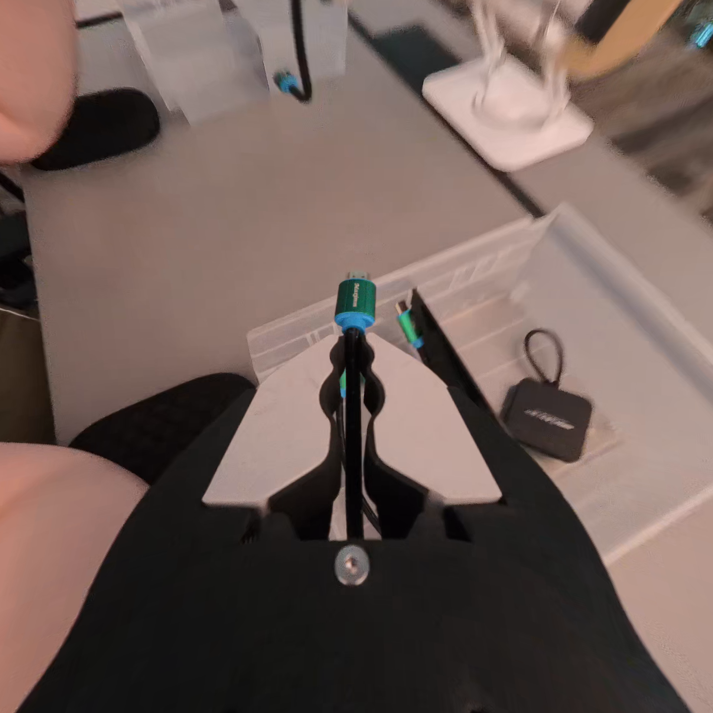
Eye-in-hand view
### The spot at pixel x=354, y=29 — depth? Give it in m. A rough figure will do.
~0.54 metres

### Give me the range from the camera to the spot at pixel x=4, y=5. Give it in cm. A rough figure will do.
~30 centimetres

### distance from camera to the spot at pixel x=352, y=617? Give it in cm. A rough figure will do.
~4 centimetres

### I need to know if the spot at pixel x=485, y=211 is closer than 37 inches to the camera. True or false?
true

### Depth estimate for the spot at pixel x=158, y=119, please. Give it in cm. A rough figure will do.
~45 centimetres

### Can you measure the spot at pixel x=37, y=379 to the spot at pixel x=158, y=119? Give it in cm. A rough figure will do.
~41 centimetres

